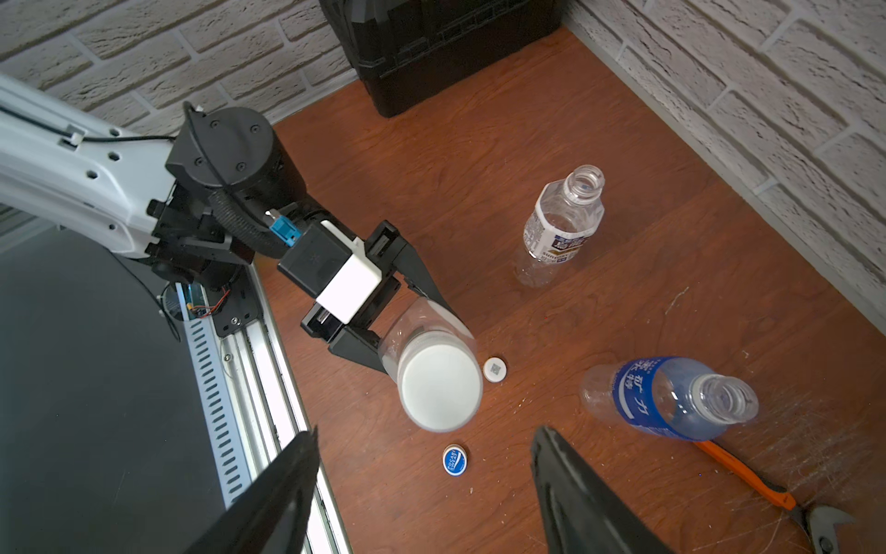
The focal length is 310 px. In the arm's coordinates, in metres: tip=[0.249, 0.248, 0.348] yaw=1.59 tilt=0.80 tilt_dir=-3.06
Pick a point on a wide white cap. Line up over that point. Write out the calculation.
Wide white cap: pixel (438, 368)
Where the gripper would land: (437, 426)
Gap right in the image ≈ 0.000 m
Gap up in the image ≈ 0.025 m
Image right, in the arm's axes = (cos(yaw), sin(yaw)) = (cos(1.59), sin(1.59)) = (-0.019, 1.000)
Image up, in the arm's axes = (-sin(yaw), cos(yaw)) = (-1.000, -0.019)
Move = gap right · image right + gap up · image up = 0.000 · (-0.019, 1.000) + 0.025 · (-1.000, -0.019) = (-0.025, 0.000) m
Goal = tip + move = (0.249, 0.248) + (-0.025, 0.000) = (0.224, 0.248) m
Length of the move = √((-0.025)² + 0.000²) = 0.025 m
Lined up before moving (within 0.02 m)? 0.025 ≥ 0.02, so no
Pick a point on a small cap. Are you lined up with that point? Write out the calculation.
Small cap: pixel (453, 454)
Where the gripper would land: (437, 426)
Gap right in the image ≈ 0.010 m
Gap up in the image ≈ -0.059 m
Image right, in the arm's axes = (cos(yaw), sin(yaw)) = (cos(1.59), sin(1.59)) = (-0.019, 1.000)
Image up, in the arm's axes = (-sin(yaw), cos(yaw)) = (-1.000, -0.019)
Move = gap right · image right + gap up · image up = 0.010 · (-0.019, 1.000) + (-0.059) · (-1.000, -0.019) = (0.059, 0.011) m
Goal = tip + move = (0.249, 0.248) + (0.059, 0.011) = (0.308, 0.259) m
Length of the move = √(0.059² + 0.011²) = 0.060 m
Lined up (within 0.02 m)? 0.060 ≥ 0.02, so no
